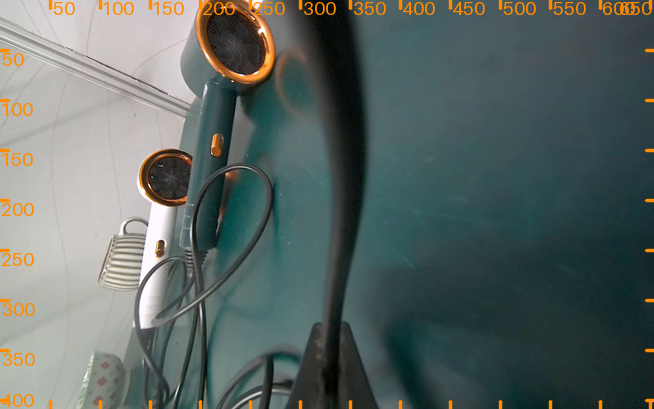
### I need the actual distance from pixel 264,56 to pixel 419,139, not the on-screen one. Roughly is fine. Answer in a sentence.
The Euclidean distance from pixel 264,56 to pixel 419,139 measures 22 cm.

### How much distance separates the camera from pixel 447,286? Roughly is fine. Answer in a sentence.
The camera sees pixel 447,286 at a depth of 9 cm.

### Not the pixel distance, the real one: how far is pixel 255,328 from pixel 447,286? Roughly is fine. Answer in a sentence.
A straight line from pixel 255,328 to pixel 447,286 would be 14 cm long.

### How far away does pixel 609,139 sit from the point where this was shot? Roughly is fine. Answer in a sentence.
Seen from the camera, pixel 609,139 lies at a depth of 7 cm.

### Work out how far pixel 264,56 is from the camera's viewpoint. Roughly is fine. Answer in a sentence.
Along the camera's viewing axis, pixel 264,56 is 26 cm out.

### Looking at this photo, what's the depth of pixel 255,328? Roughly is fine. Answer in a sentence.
The depth of pixel 255,328 is 18 cm.

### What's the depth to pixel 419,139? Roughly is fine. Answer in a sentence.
The range from the camera to pixel 419,139 is 11 cm.

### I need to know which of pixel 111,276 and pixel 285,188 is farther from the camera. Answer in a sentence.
Of the pair pixel 111,276 and pixel 285,188, the one farther out is pixel 111,276.

